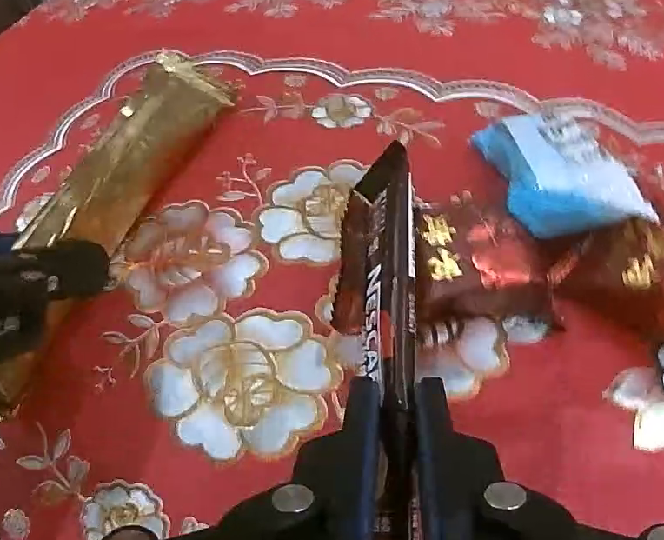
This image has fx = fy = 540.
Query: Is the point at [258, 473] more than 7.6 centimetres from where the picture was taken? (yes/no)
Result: yes
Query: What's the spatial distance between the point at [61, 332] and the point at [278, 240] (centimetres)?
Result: About 9.3 centimetres, straight-line.
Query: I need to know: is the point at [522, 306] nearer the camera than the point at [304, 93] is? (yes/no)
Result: yes
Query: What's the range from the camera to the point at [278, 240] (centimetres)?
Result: It's about 20.1 centimetres away.
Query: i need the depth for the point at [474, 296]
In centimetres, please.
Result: The camera is 15.4 centimetres from the point at [474, 296].
